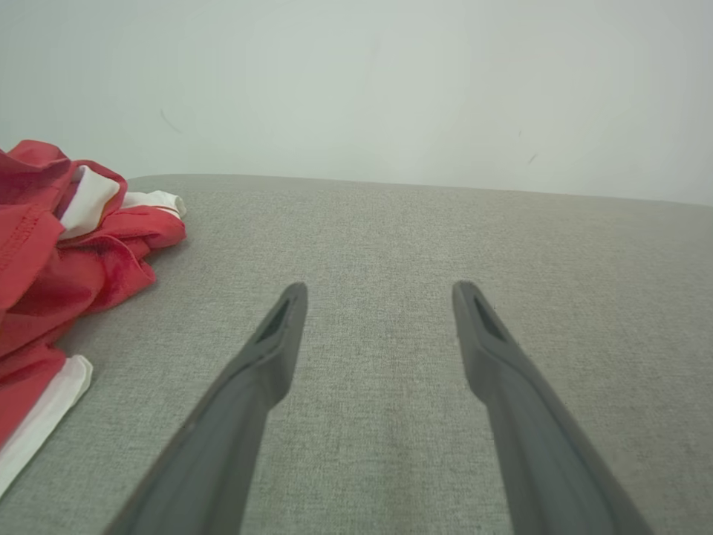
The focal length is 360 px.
Input: How far off is the spot at pixel 138,416 from the spot at pixel 15,469? Use cm.
Output: Approximately 5.4 cm.
Input: The spot at pixel 670,116 is how far from the camera? Use cm.
Output: Approximately 55.2 cm.
Input: How far apart, point to point, are the spot at pixel 296,104 and the spot at pixel 146,254? Use cm.
Output: Approximately 40.4 cm.
Input: How far back from the lens is the spot at pixel 146,254? Use cm.
Output: Approximately 29.2 cm.
Input: Let me check the distance from the spot at pixel 376,497 to the spot at pixel 691,120. Use cm.
Output: Approximately 75.8 cm.
Input: Estimate depth: the spot at pixel 376,497. Use cm.
Output: Approximately 15.5 cm.
Input: If I'm looking through this camera, how far away is the spot at pixel 691,120? Use cm.
Output: Approximately 55.2 cm.
